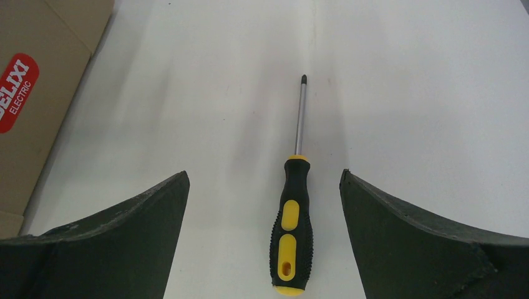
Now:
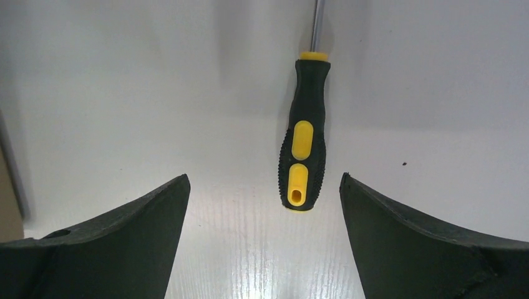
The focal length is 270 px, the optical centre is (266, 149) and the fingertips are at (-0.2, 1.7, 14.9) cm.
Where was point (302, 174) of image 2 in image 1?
[291, 243]
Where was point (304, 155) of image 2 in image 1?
[292, 226]
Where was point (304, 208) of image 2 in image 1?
[295, 285]
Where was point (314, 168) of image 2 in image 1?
[302, 239]
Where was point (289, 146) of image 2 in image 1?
[279, 222]
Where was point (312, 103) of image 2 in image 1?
[298, 186]
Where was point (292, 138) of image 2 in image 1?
[282, 215]
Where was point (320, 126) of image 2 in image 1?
[305, 206]
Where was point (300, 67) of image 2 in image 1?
[288, 164]
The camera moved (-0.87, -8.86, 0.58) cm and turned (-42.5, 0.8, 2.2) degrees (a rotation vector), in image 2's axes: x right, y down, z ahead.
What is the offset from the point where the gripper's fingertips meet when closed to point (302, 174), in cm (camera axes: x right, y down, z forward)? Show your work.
Same point in image 1: (291, 243)
Lens distortion: small
Corrected for the turn = (291, 243) rotated by (42.5, -0.8, -2.2) degrees = (287, 32)
Disparity in y = 32 - 174 = -142 px
Pixels from centre = 32 - 149 = -117 px
Depth = (focal length * move down - pixels from centre * move ahead) / disparity = (270 * (-8.86) - (-117) * 0.58) / (-142) = (-2392.2 - (-67.86)) / (-142) = -2324.34 / (-142) = 16.4 cm
Right of the camera = (x - centre x) * depth / focal length = (302 - 266) * 16.4 / 270 = 2.2 cm
Down from the camera = (y - centre y) * depth / focal length = (174 - 149) * 16.4 / 270 = 1.5 cm
Offset = (right, down, depth) - fingertips = (2.2, 1.5, 16.4) - (-0.2, 1.7, 14.9) = (2.4, -0.2, 1.5) cm
Would the fingertips close on that exact spot? maybe
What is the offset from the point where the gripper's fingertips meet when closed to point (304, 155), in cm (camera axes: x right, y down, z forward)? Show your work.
Same point in image 1: (292, 226)
Lens distortion: small
Corrected for the turn = (292, 226) rotated by (42.5, -0.8, -2.2) degrees = (289, 13)
Disparity in y = 13 - 155 = -142 px
Pixels from centre = 13 - 149 = -136 px
Depth = (focal length * move down - pixels from centre * move ahead) / disparity = (270 * (-8.86) - (-136) * 0.58) / (-142) = (-2392.2 - (-78.88)) / (-142) = -2313.32 / (-142) = 16.3 cm
Right of the camera = (x - centre x) * depth / focal length = (304 - 266) * 16.3 / 270 = 2.3 cm
Down from the camera = (y - centre y) * depth / focal length = (155 - 149) * 16.3 / 270 = 0.4 cm
Offset = (right, down, depth) - fingertips = (2.3, 0.4, 16.3) - (-0.2, 1.7, 14.9) = (2.5, -1.3, 1.4) cm
Would the fingertips close on that exact spot? no
